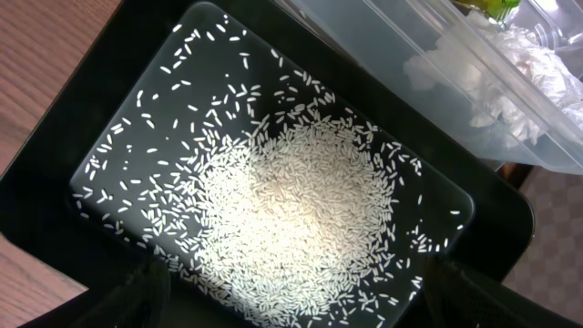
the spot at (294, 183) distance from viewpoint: 0.203 m.
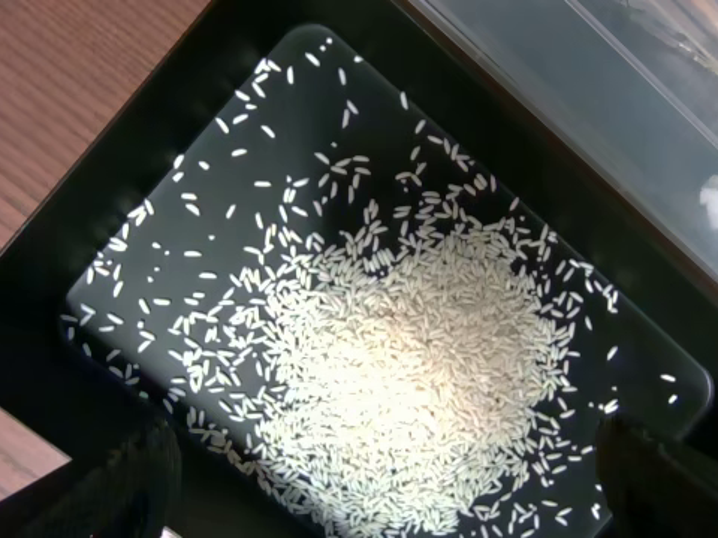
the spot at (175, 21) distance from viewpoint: 0.195 m.
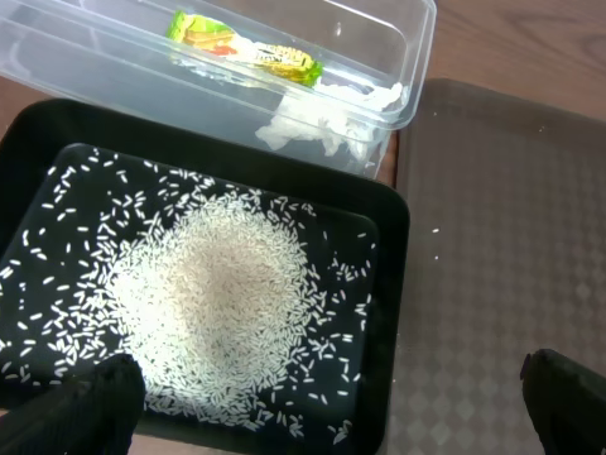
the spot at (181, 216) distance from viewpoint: 0.305 m.
